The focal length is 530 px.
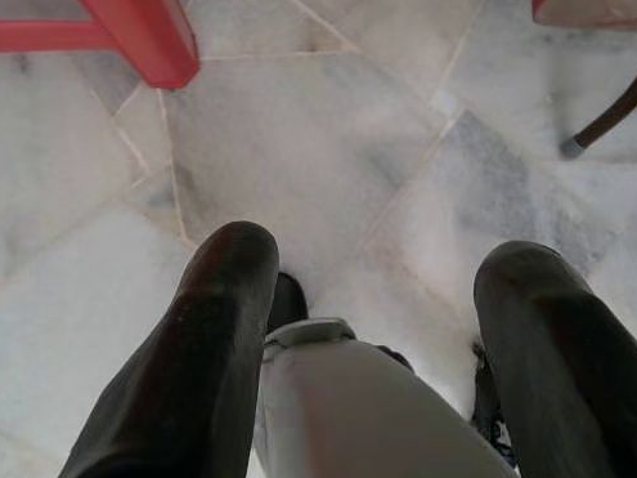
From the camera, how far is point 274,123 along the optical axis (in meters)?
0.639

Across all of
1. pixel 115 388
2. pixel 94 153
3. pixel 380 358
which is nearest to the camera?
pixel 115 388

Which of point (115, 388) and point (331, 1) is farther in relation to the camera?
point (331, 1)

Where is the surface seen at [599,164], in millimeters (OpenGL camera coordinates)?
(370, 98, -678)

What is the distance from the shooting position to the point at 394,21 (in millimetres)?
657

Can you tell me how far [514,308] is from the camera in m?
0.085

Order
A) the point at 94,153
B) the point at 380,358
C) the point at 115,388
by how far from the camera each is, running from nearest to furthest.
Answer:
the point at 115,388 → the point at 380,358 → the point at 94,153

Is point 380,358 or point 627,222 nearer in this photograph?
point 380,358

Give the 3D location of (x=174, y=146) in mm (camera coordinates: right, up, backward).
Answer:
(-169, 109, -627)

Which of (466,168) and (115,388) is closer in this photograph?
(115,388)

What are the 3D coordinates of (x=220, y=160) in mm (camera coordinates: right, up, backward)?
(-116, 93, -632)

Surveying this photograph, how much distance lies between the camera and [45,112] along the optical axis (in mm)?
615

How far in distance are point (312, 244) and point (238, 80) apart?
21.5 cm

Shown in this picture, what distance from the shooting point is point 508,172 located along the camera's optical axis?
0.666 metres

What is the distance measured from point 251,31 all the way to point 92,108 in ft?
0.682

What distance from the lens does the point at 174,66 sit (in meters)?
0.580

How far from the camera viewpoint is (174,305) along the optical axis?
0.240 feet

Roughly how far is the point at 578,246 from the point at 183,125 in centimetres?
52.1

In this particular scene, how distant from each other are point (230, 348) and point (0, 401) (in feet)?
2.169

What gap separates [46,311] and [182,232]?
17.5cm

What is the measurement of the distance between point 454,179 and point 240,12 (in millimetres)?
333

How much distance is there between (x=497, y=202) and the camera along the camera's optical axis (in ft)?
2.177

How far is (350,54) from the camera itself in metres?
0.651
